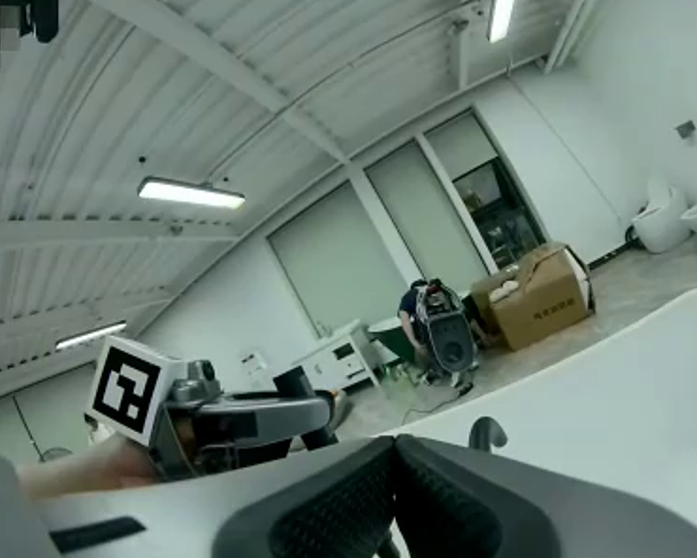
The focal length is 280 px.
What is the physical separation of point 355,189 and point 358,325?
1769 millimetres

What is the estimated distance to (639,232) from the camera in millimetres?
1984

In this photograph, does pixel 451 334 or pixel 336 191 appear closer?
pixel 451 334

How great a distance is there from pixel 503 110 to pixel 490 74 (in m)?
0.466

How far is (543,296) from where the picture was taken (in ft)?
6.210

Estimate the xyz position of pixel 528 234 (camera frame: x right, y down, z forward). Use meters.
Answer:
(2.207, -0.594, 3.100)

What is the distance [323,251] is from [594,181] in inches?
140.76

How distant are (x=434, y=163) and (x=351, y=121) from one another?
3.591 feet

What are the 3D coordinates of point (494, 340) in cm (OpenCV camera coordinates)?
(142.4, 59.7, 251.7)

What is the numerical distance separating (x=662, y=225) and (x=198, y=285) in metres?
6.085

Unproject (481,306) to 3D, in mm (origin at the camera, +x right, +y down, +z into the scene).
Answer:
(1301, 260, 2596)

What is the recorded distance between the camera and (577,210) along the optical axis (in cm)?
267.8

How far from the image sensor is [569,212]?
2721mm

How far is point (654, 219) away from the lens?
1788mm

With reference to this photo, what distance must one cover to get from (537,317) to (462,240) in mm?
1575

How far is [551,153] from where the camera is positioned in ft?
9.021

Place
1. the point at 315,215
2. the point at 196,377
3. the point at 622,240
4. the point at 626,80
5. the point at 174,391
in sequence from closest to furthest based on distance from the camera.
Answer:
the point at 174,391, the point at 196,377, the point at 626,80, the point at 622,240, the point at 315,215

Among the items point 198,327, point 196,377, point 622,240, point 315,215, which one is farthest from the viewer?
point 198,327

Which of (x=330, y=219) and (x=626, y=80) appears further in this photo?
(x=330, y=219)

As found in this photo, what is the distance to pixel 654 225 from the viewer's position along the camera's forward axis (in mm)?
1799

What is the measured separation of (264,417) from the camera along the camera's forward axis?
207 millimetres

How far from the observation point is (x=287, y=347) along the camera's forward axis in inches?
158.67

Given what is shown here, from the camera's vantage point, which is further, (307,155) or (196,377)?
(307,155)
